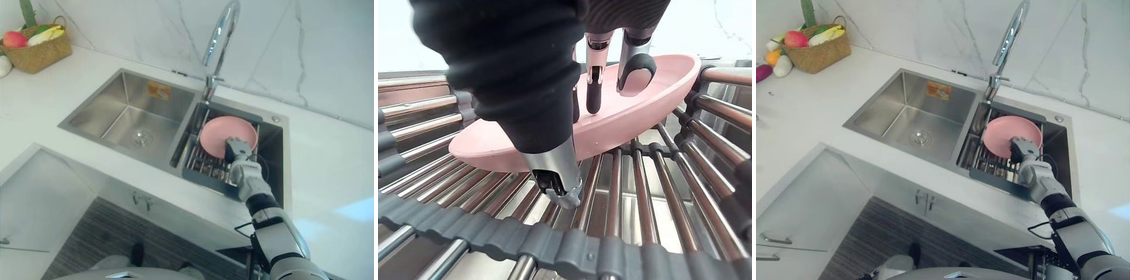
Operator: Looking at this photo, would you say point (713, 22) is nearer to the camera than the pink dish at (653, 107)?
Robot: Nope
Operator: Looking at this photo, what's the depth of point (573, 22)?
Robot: 1.8 inches
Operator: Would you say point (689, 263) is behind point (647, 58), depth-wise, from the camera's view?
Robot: Nope
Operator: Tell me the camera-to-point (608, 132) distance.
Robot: 3.3 inches
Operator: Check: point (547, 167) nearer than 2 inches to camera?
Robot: Nope
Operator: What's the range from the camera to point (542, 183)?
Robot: 3.2 inches
